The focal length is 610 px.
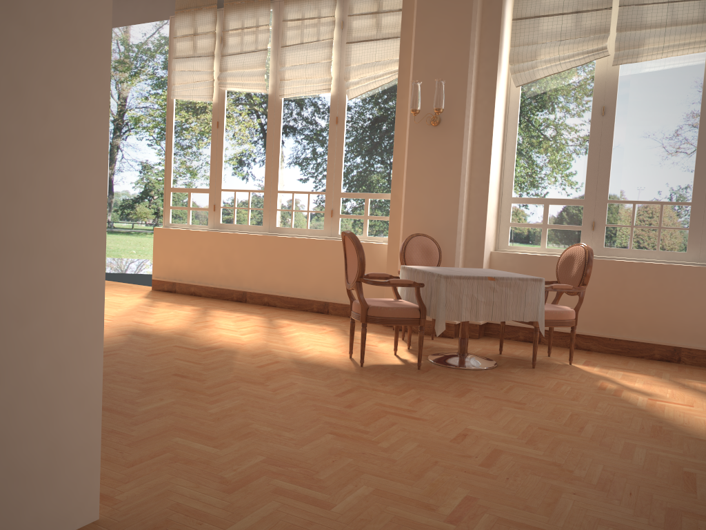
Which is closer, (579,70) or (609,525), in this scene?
(609,525)

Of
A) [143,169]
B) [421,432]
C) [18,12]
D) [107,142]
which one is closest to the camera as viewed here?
[18,12]

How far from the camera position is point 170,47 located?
770 cm

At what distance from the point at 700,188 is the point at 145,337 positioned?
4618mm

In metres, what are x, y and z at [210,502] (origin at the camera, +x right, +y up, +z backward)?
(-0.49, -0.78, -2.09)

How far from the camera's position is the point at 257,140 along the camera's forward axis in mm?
7111

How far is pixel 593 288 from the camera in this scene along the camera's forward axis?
5257mm

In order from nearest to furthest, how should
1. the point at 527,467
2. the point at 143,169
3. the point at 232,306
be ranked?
1. the point at 527,467
2. the point at 232,306
3. the point at 143,169

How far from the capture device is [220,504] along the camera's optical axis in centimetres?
208

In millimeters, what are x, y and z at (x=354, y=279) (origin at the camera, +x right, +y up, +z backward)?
(12, -50, -4180)

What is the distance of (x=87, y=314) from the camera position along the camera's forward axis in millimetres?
1826

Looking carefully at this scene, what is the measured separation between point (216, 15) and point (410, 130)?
10.6 feet

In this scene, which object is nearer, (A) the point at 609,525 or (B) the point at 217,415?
(A) the point at 609,525

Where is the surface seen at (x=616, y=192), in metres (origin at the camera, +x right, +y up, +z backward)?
(2.28, 0.69, -5.29)

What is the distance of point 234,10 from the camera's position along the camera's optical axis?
23.4 ft

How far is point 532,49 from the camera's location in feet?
17.6

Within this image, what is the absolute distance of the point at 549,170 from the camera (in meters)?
5.55

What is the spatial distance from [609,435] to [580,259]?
1.92 metres

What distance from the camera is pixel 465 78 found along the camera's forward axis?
5.37m

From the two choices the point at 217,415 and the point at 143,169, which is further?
the point at 143,169

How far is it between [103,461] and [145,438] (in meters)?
0.28

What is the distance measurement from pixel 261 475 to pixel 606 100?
4512 mm

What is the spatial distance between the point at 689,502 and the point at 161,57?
1319 centimetres
